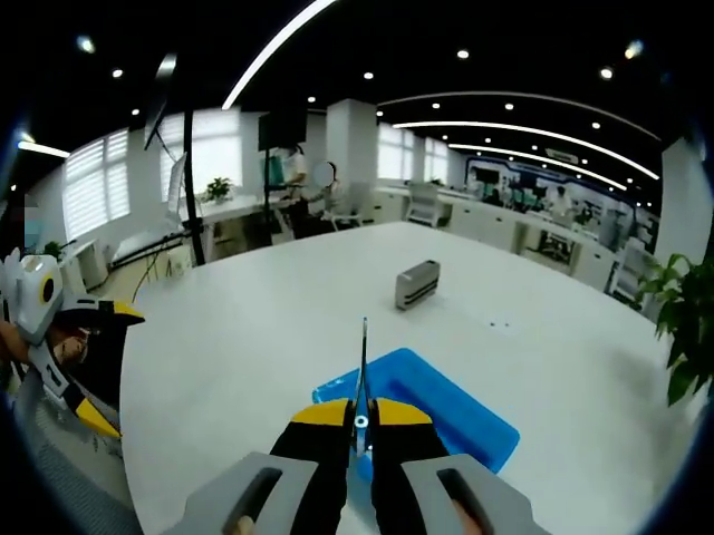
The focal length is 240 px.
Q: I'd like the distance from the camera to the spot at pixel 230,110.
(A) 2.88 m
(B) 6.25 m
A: A
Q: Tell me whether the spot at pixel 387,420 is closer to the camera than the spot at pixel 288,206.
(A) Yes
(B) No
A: A
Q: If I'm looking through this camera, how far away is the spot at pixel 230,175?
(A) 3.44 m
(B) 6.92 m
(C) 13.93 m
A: A
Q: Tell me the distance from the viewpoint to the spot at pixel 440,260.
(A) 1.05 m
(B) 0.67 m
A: B
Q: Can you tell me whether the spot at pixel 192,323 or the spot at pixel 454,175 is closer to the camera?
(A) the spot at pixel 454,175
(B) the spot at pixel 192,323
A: B
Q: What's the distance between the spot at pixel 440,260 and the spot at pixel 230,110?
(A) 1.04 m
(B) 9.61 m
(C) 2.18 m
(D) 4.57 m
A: D
